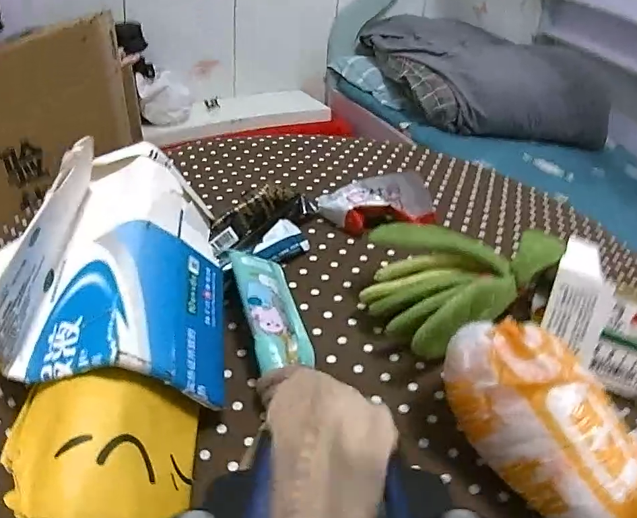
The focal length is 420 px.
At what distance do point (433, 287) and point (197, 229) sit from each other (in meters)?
0.108

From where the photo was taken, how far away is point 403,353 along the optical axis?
178mm

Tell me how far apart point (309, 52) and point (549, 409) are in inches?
67.55

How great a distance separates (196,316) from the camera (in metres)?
0.145

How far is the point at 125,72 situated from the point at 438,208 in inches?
46.98

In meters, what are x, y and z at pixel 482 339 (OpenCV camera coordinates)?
(0.052, 0.024, 0.123)

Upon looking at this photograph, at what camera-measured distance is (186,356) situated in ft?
0.428

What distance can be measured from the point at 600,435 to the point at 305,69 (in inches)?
68.20

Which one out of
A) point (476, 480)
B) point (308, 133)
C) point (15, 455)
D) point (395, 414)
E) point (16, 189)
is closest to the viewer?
point (15, 455)

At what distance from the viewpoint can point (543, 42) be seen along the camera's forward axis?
1.779 m

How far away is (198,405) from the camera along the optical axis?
0.470 ft

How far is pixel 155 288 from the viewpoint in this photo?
13.4 cm

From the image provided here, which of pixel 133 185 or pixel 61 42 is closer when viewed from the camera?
pixel 133 185

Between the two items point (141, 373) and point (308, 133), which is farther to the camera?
point (308, 133)

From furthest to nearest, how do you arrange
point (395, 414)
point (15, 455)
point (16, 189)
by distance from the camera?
point (16, 189), point (395, 414), point (15, 455)

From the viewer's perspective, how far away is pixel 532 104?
3.945 ft

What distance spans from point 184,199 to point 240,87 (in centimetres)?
154.3

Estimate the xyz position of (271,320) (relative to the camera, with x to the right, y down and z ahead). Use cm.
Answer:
(-1.8, 2.4, 15.9)

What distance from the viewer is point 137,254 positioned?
0.137m

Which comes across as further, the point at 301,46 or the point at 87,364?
the point at 301,46

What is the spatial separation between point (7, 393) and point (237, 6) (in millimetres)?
1588

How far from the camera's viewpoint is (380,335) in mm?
186

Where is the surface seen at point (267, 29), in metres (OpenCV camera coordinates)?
(-0.196, -0.915, 1.444)
